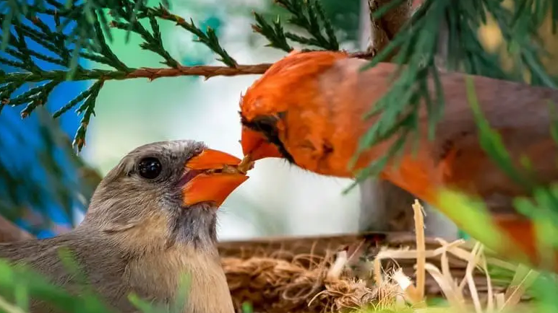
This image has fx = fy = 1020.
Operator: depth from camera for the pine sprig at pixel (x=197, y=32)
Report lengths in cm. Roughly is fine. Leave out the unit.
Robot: 26
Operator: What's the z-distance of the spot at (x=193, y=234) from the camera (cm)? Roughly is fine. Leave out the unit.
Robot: 28
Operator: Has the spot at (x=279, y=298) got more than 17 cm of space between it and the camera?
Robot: yes
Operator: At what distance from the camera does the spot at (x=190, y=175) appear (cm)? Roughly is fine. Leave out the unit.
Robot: 29
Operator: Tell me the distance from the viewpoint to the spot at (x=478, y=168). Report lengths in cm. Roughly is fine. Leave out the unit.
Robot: 21
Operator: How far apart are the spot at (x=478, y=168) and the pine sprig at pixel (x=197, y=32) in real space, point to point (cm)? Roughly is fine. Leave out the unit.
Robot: 8
